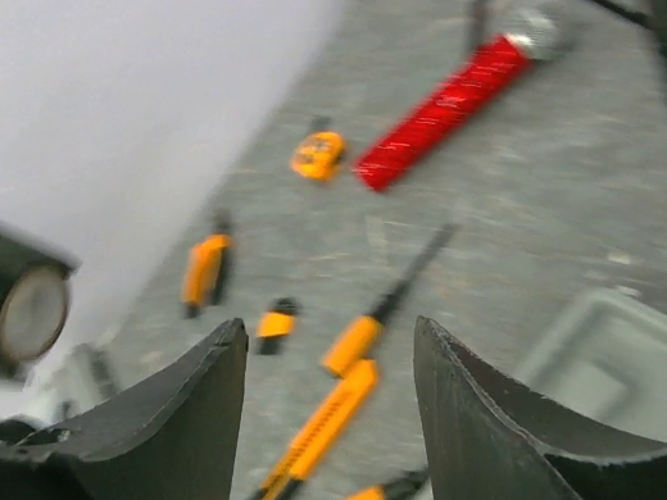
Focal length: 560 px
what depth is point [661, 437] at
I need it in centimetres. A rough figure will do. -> 28 centimetres.
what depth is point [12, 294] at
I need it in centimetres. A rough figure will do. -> 21 centimetres.
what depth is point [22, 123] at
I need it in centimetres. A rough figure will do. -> 72 centimetres.
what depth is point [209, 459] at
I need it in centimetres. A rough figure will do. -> 10 centimetres.
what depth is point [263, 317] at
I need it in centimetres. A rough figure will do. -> 57 centimetres.
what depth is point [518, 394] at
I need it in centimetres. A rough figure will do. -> 9 centimetres.
